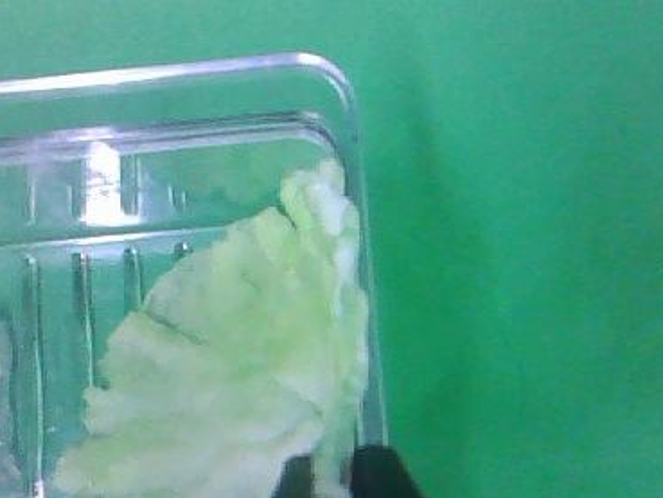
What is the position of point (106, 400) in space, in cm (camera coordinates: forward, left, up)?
(18.3, 4.6, -3.1)

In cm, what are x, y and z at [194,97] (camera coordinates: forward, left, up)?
(19.8, 3.0, 3.3)

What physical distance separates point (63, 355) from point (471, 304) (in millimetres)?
87

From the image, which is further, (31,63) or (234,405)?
(31,63)

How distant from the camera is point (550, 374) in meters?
0.18

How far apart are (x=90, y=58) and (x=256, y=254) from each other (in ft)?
0.20

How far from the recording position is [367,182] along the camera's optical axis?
19.4 centimetres

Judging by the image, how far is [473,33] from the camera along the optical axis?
19.8cm

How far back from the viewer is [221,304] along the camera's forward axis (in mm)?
182

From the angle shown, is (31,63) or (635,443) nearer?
(635,443)

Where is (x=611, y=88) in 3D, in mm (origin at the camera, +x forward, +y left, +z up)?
(194, -60, 34)

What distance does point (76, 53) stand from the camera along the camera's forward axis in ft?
0.66

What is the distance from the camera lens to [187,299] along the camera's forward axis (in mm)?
186

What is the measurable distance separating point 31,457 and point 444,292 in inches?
3.66

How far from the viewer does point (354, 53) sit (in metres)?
0.20

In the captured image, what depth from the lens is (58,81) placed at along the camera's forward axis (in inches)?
7.91

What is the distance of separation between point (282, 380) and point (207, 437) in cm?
2.0

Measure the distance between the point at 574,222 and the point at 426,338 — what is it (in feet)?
0.13

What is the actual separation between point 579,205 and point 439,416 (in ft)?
0.17

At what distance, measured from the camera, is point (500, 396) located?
0.18 meters
